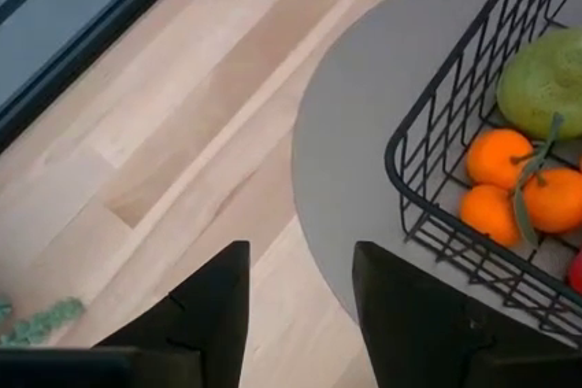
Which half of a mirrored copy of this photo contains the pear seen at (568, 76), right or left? Left.
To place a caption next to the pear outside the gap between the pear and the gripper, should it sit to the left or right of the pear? Right.
